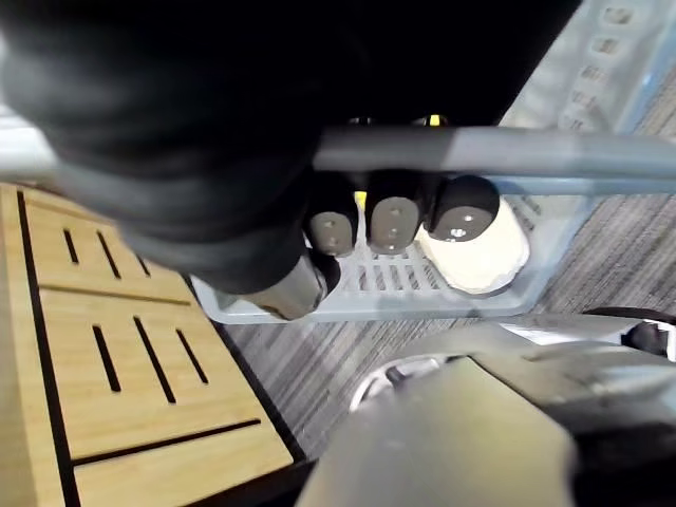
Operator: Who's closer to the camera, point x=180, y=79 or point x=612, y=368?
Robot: Point x=180, y=79.
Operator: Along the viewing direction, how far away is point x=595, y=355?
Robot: 0.096 m.
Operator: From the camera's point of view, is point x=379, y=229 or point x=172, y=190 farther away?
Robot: Point x=379, y=229.
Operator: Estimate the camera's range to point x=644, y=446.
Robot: 0.102 m.
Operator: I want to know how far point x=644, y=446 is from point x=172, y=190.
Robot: 0.156 m.
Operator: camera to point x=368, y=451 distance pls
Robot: 0.119 m.
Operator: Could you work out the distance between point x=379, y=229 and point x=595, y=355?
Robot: 0.077 m.
